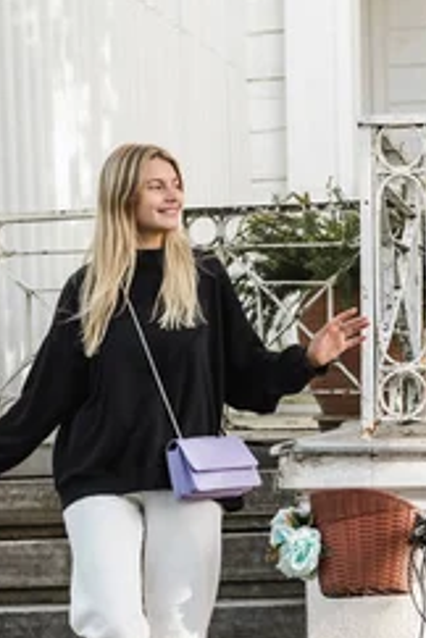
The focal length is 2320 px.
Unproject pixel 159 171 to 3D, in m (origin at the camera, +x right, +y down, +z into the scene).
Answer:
(-0.15, -0.42, 6.67)

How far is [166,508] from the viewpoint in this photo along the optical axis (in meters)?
6.63

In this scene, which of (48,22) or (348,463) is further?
(48,22)

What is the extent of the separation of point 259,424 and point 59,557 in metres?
2.05

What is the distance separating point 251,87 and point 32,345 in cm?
498

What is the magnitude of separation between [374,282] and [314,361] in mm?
614

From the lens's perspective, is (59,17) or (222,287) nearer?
(222,287)

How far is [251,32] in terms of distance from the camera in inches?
554

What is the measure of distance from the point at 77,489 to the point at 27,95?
128 inches

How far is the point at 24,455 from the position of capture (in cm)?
685

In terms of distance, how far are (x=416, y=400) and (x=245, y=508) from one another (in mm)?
916

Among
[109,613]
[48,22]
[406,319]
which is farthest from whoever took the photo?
[48,22]

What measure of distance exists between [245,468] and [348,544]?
367mm

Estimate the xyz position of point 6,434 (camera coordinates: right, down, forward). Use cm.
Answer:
(-60, 34, 677)

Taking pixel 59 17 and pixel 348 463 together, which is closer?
pixel 348 463

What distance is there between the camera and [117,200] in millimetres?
6685

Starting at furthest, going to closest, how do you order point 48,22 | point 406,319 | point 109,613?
point 48,22 > point 406,319 > point 109,613

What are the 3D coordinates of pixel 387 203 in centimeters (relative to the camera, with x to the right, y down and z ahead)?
(60, -39, 792)

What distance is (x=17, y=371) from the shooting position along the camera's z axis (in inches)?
348

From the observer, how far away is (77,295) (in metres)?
6.76

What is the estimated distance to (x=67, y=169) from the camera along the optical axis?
10094 millimetres

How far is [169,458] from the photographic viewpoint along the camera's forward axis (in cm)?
655

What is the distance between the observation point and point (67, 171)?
10.1 metres
